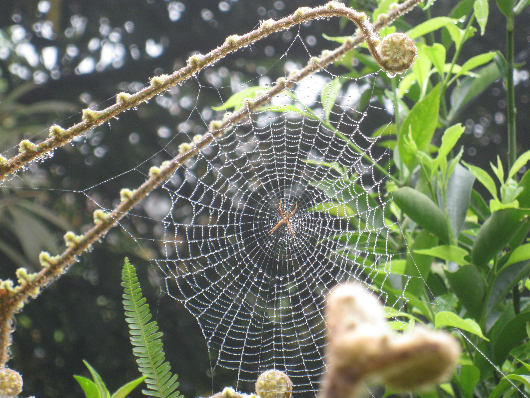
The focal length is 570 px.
What's the camera's distance to the narrow pointed leaf near (422,211) (inches)? Answer in a sentence.
That's 19.0 inches.

Which one is less deep in the scene, the spot at pixel (348,325) or the green leaf near (420,126)? Answer in a sentence.
That would be the spot at pixel (348,325).

What's the range from the camera to the thin plant stem near (510,92) (inches)? Answer in a sentence.
It's 20.8 inches away.

i need the depth for the sunlit leaf near (447,253)
Measure in inches. Tell me briefly.
19.0 inches or so.

For the spot at pixel (519,324) and the spot at pixel (390,64), whose distance to the camera is larger? Tell me briefly.
Farther: the spot at pixel (519,324)

So how far away from us is the spot at pixel (502,273) in this picture (inches)? Answer in a sentence.
Its depth is about 19.2 inches.

